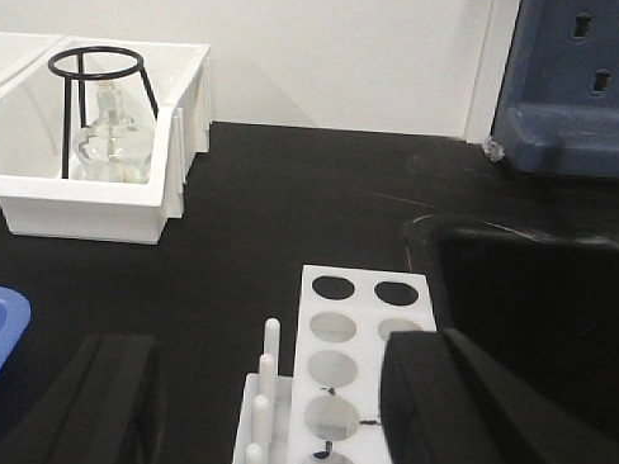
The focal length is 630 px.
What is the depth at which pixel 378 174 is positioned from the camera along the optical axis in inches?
26.07

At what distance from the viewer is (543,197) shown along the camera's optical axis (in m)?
0.637

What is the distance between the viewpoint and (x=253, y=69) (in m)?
0.719

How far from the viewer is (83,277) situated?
49.0cm

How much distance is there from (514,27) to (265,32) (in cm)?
26.3

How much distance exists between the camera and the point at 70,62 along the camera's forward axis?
562 mm

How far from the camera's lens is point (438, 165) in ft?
2.245

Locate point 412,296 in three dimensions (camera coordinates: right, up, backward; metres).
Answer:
(0.055, -0.035, -0.344)

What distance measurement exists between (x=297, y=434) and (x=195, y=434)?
134mm

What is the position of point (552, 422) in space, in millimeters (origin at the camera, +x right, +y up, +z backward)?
(31, -24, -83)

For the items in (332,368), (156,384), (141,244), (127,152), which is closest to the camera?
(156,384)

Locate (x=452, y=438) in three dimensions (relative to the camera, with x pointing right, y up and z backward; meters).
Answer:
(0.019, -0.028, -0.087)

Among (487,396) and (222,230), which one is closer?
(487,396)

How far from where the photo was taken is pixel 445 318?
0.479 metres

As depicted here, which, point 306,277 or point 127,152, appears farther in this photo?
point 127,152

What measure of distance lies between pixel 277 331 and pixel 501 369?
26.1 centimetres

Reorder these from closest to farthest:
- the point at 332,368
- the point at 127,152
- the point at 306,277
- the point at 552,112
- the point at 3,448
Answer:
the point at 3,448 → the point at 332,368 → the point at 306,277 → the point at 127,152 → the point at 552,112

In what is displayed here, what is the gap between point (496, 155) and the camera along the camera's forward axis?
685mm

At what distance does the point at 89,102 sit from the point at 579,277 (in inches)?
17.63

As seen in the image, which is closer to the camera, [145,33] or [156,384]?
[156,384]

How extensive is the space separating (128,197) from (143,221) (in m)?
0.037

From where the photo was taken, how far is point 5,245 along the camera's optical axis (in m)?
0.521

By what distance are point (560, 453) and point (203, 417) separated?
33.5cm
